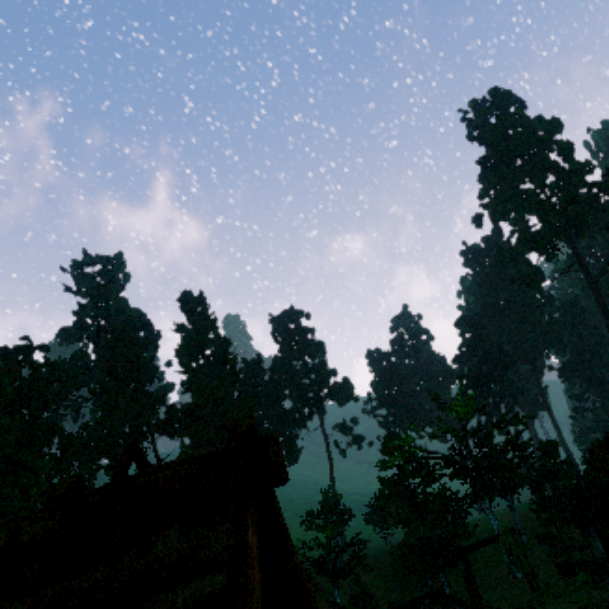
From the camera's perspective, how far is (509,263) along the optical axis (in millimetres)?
73025

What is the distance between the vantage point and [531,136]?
7264cm

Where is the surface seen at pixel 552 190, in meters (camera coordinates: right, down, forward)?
(31.05, -14.26, 70.38)

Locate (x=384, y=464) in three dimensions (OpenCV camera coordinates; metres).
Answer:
(7.60, 14.76, 55.98)

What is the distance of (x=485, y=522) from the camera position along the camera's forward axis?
64646mm

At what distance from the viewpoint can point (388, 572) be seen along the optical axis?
57496 mm

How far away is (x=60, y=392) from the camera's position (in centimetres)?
6971

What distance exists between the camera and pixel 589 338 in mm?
75196

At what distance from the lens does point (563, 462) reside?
51.4 meters

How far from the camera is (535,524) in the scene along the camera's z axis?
199ft

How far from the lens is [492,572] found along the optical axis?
49708 mm
